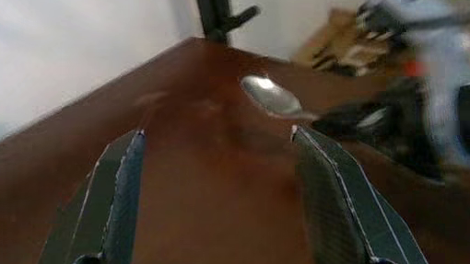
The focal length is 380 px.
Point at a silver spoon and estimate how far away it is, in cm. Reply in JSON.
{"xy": [276, 100], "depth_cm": 34.0}
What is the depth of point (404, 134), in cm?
26.9
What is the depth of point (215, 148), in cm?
39.0
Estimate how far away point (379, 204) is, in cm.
7.4
